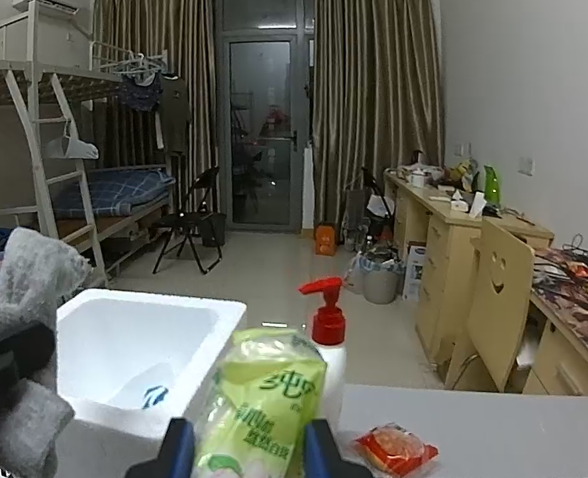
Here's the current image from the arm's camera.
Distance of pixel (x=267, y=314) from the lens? 234.9 centimeters.
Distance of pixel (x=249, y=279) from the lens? 286.6 centimeters.
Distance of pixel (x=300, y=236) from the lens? 401.6 centimeters.
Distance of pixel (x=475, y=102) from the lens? 272.3 centimeters.
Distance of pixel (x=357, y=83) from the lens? 351.4 centimeters.
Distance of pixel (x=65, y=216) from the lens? 278.6 centimeters.
